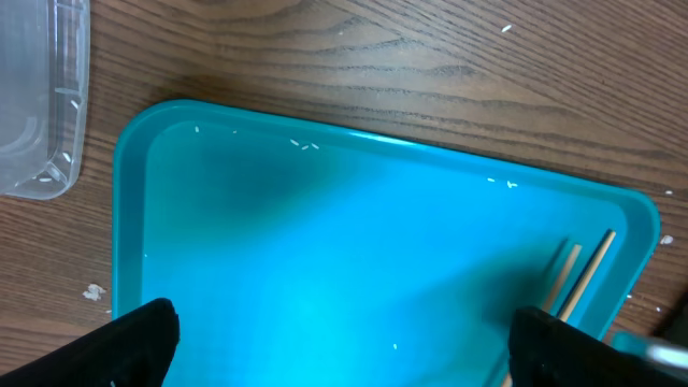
> How far should the end effector advance along its axis to be level with the teal tray at 347,256?
around 153 millimetres
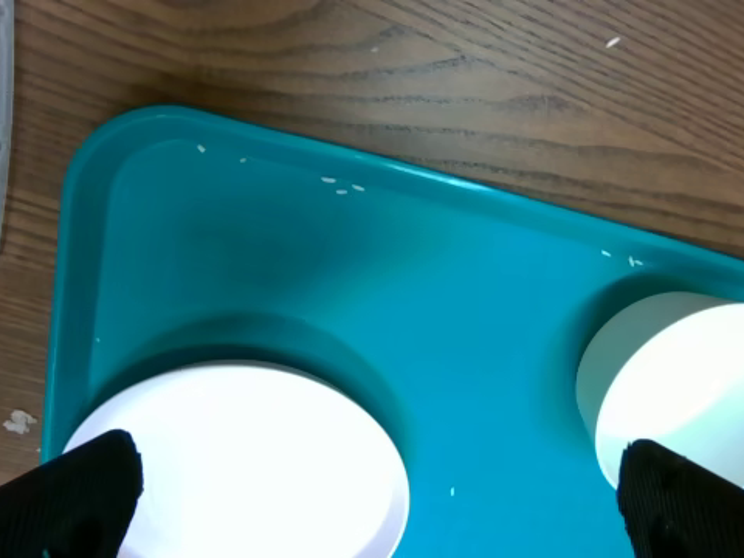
> How far should the end effector advance along its axis to be level with the teal tray at 422,285?
around 161 millimetres
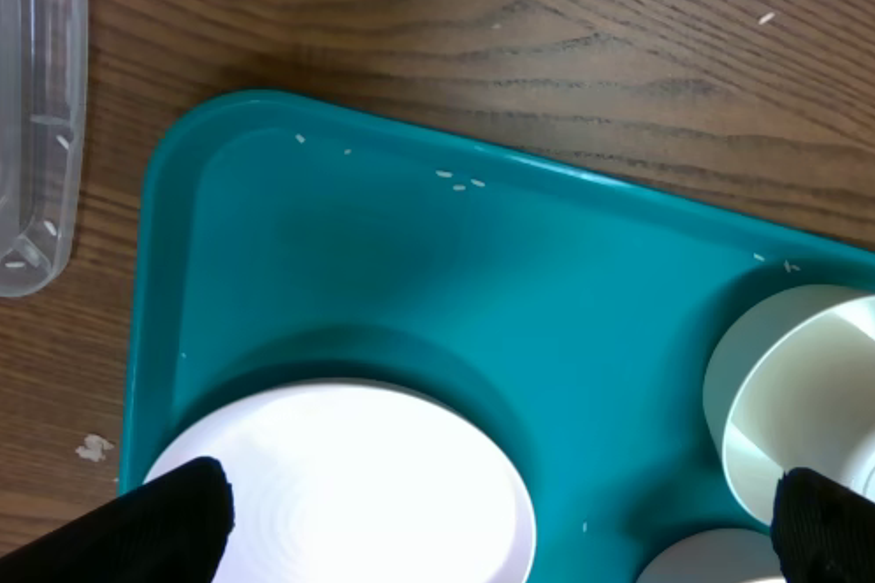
> How far should the end effector advance along its axis to be level with the small white plate at 383,506?
around 138 millimetres
